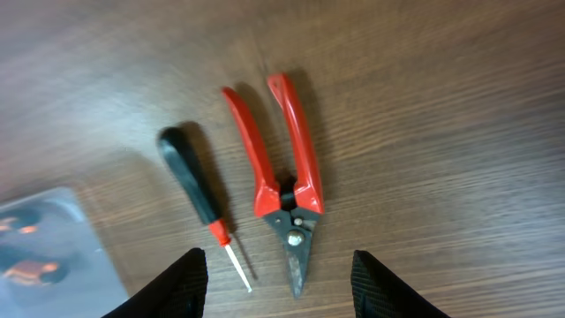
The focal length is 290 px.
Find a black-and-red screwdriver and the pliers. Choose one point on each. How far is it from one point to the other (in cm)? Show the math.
Black-and-red screwdriver: pixel (175, 148), depth ≈ 20.1 cm
Pliers: pixel (289, 208), depth ≈ 20.6 cm
Difference across the image ≈ 9.1 cm
Depth difference = 20.6 - 20.1 = 0.5 cm
Straight-line distance = √(difference across the image² + depth difference²) = √(9.1² + 0.5²) = 9.1 cm
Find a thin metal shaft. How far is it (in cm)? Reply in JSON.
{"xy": [228, 247], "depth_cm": 23.6}
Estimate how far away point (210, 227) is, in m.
0.22
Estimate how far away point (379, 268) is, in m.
0.08
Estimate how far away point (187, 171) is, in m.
0.20
